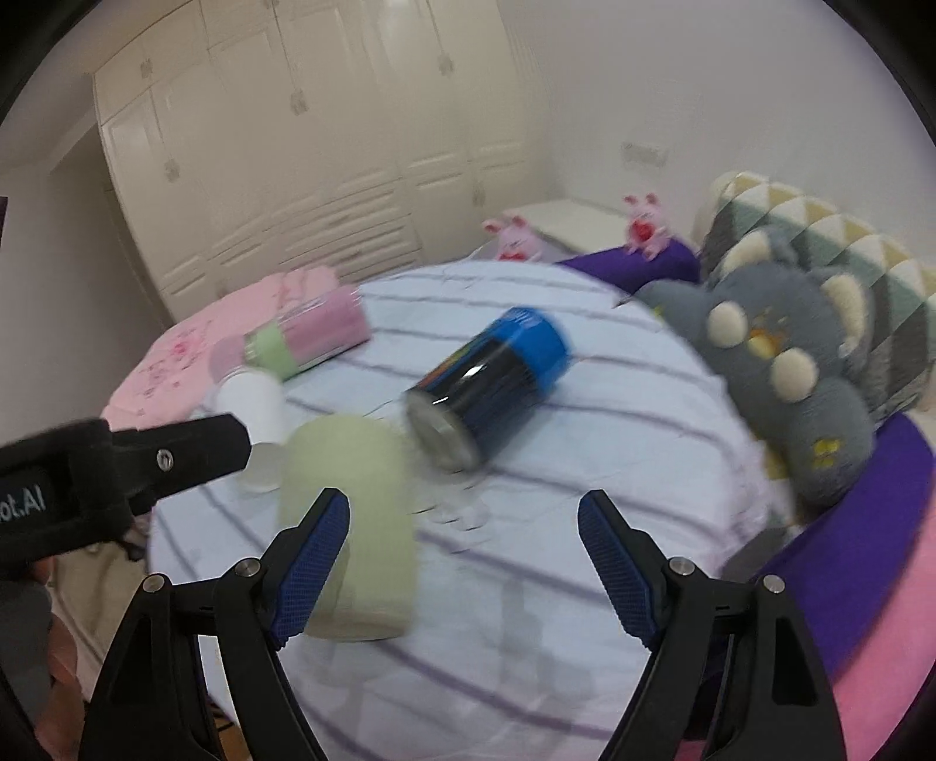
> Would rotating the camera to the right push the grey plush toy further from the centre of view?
No.
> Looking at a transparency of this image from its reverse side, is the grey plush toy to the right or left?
Left.
